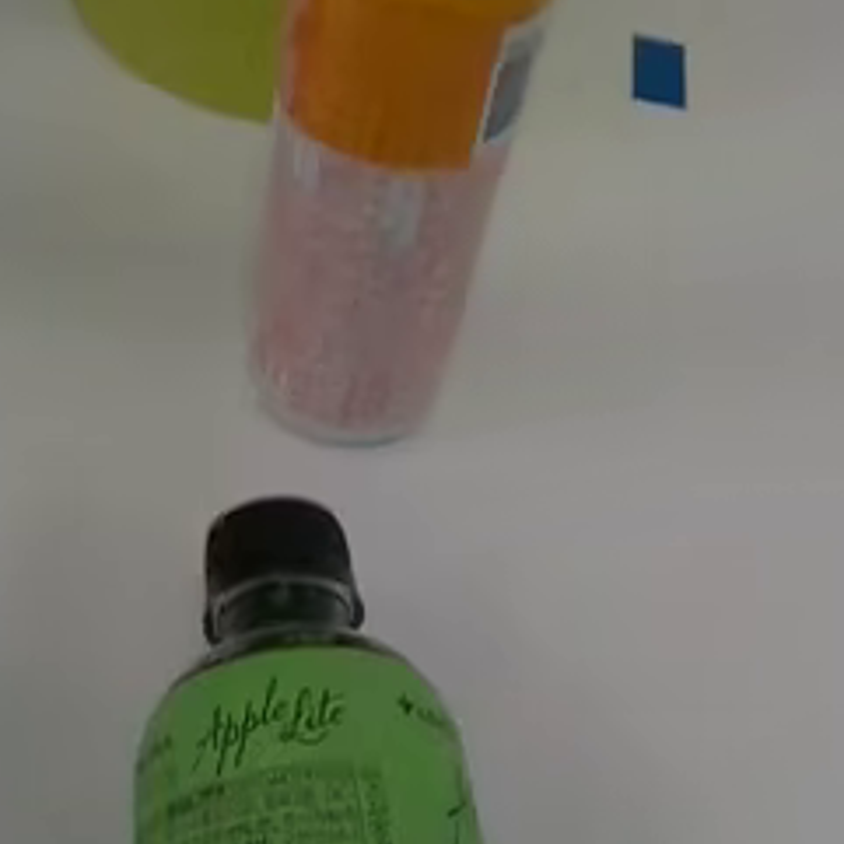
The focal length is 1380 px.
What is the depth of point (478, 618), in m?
0.331
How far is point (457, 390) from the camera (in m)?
0.372
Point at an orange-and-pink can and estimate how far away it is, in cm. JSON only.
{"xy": [418, 5], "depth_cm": 24.9}
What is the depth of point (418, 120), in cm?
26.8
